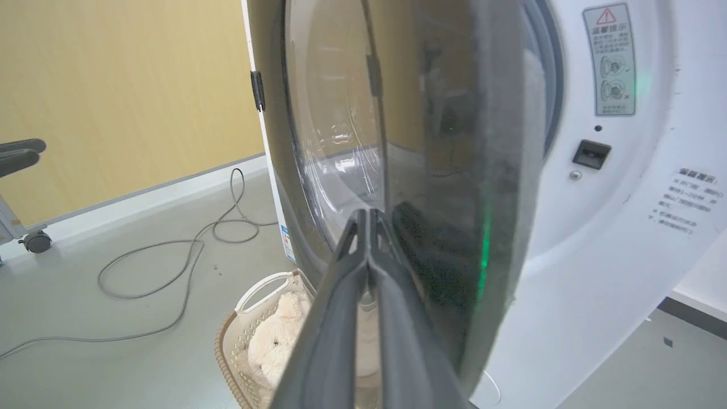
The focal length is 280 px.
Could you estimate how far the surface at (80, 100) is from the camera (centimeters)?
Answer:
72.7 centimeters
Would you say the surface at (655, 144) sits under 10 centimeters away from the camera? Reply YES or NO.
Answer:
NO
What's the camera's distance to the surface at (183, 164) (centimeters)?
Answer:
99.5 centimeters
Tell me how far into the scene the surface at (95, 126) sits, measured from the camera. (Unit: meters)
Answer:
0.775 meters
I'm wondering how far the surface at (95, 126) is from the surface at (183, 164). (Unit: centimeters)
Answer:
26.8 centimeters
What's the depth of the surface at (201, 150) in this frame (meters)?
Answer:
1.016 meters
